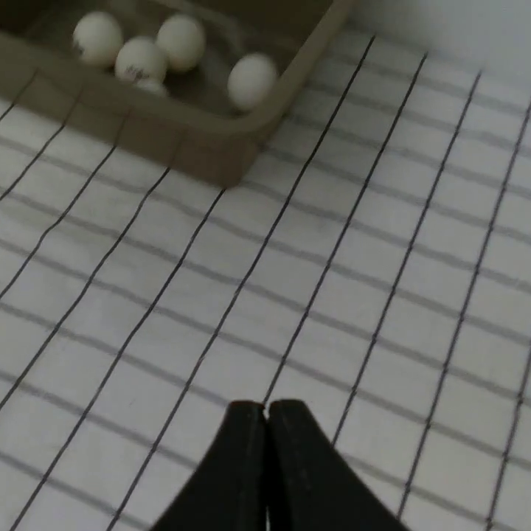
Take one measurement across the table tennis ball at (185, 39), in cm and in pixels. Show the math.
True size: about 3.8 cm
Edges: (165, 51), (204, 30)
Size in pixels = sqrt((204 - 165)^2 + (51 - 30)^2) = 44 px
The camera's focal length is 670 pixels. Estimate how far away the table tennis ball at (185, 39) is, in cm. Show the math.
Depth = focal length * true size / size in pixels = 670 * 3.8 / 44 = 57.9 cm
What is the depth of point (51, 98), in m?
0.505
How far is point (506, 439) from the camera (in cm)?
40.4
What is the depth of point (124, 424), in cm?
40.2
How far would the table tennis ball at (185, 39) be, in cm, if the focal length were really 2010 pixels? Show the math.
Depth = focal length * true size / size in pixels = 2010 * 3.8 / 44 = 173.6 cm
